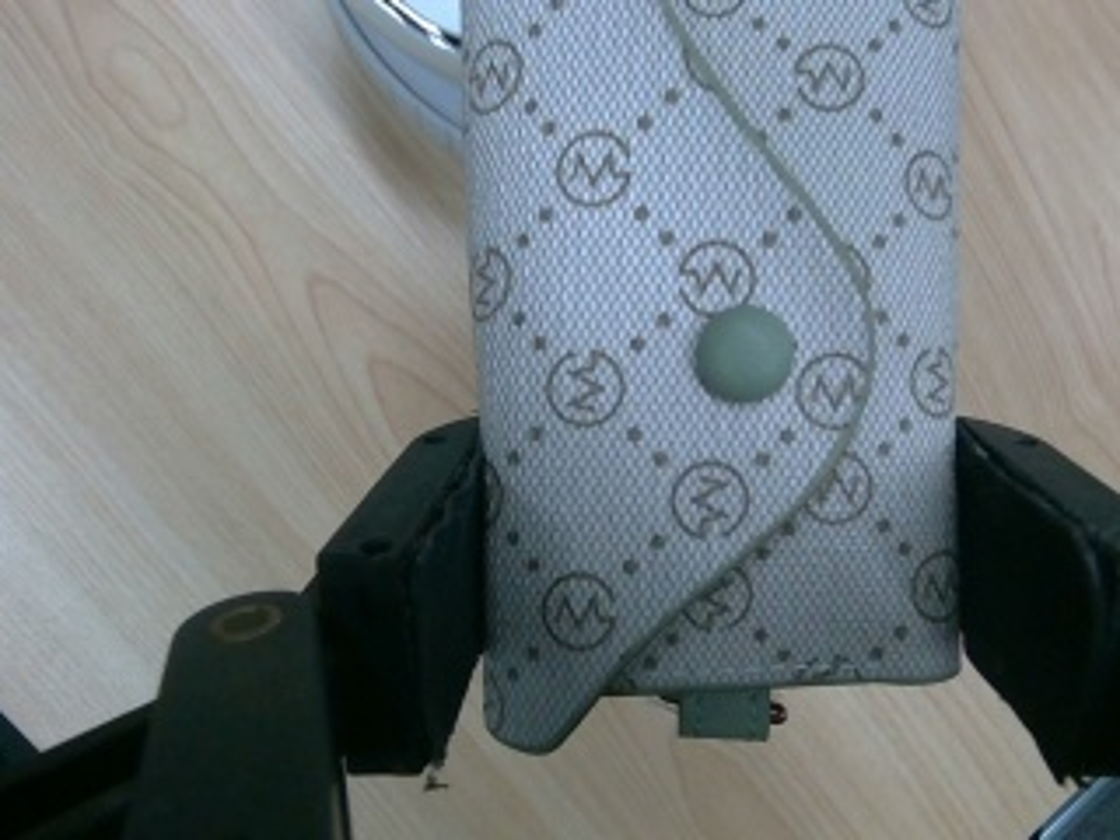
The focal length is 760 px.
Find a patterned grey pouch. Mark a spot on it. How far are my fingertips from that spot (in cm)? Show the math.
Where the fingertips would meet: at (716, 478), depth ≈ 11.2 cm
Patterned grey pouch: at (712, 351), depth ≈ 8.3 cm
Ahead = object depth − fingertip depth = 8.3 − 11.2 = -2.9 cm
Right of the fingertips ≈ -0.3 cm
Down from the fingertips ≈ -1.6 cm
Straight-line distance = √(ahead² + right² + down²) = √((-2.9)² + (-0.3)² + (-1.6)²) = 3.3 cm
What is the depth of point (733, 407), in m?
0.08
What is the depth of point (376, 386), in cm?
21.9
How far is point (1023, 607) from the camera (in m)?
0.08
